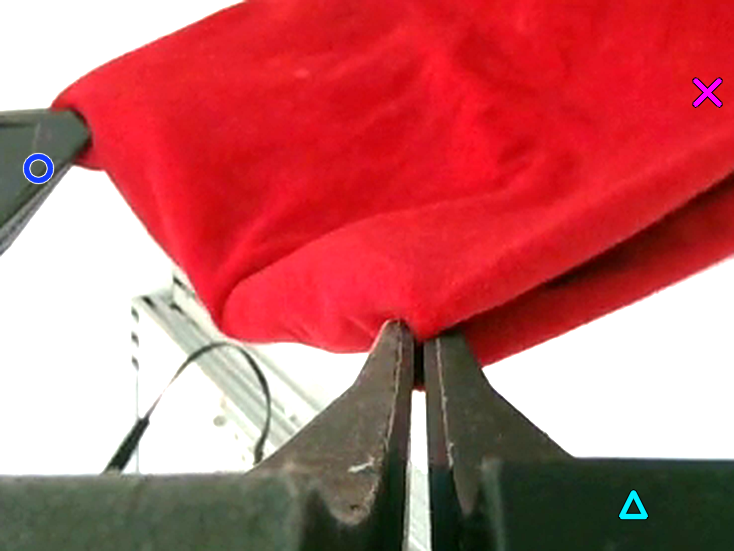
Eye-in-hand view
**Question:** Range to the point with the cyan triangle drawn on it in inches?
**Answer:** 1.3 in

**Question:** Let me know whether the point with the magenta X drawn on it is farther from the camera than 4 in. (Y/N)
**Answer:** Y

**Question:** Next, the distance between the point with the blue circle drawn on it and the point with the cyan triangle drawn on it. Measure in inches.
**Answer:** 11.5 in

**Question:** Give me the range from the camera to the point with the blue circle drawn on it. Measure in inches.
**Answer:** 11.4 in

